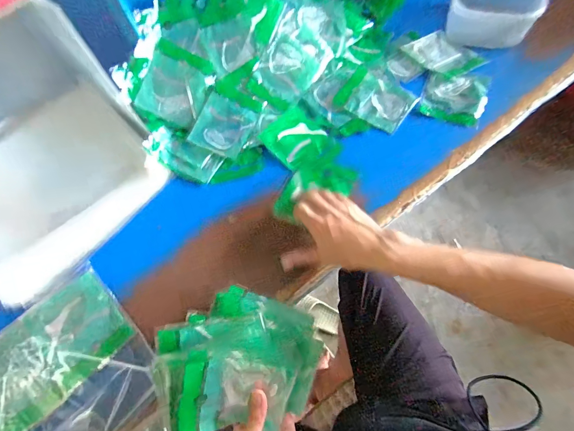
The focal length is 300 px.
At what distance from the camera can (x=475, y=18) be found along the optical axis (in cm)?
62.2

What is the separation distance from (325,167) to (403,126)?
0.165 metres

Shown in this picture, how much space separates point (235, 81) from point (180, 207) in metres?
0.258

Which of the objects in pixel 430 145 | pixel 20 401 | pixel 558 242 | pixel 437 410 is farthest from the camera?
pixel 558 242

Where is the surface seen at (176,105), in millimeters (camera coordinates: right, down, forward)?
(-204, -204, 553)

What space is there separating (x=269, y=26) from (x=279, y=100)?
14.3 cm

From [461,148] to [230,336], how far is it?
48.7 cm

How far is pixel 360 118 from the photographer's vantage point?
55.6 cm

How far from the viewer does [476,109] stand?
0.541m

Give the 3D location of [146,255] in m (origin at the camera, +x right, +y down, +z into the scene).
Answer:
(-0.236, 0.067, 0.502)

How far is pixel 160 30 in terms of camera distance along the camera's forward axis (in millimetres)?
538

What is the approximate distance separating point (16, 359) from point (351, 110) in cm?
64.6

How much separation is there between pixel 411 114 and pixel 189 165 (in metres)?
0.419

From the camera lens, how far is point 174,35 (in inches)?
21.44

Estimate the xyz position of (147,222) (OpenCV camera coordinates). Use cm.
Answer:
(-24.0, 1.2, 51.3)

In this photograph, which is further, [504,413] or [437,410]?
[504,413]

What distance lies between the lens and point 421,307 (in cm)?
107.2

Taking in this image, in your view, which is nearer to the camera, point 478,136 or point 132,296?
point 132,296

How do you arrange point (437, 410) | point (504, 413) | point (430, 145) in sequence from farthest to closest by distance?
point (504, 413)
point (430, 145)
point (437, 410)

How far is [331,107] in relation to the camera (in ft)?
1.867

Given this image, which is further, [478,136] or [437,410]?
[478,136]

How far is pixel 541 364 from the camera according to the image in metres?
0.880

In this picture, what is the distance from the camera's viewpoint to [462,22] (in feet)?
2.085
